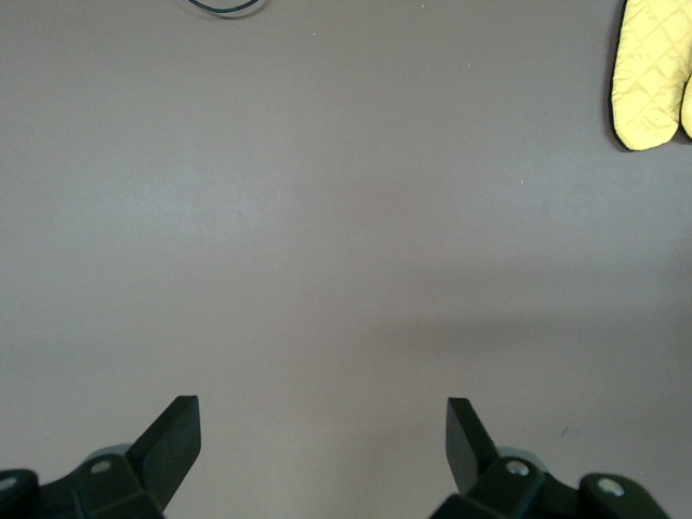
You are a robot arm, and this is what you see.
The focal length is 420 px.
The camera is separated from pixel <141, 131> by 57.5 cm.
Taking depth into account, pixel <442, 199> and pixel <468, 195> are 3.8 cm apart.
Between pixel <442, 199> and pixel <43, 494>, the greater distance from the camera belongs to pixel <442, 199>.
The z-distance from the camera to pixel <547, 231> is 60.2 cm.
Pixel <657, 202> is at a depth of 60.3 cm.
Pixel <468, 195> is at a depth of 59.5 cm.
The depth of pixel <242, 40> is 57.1 cm.
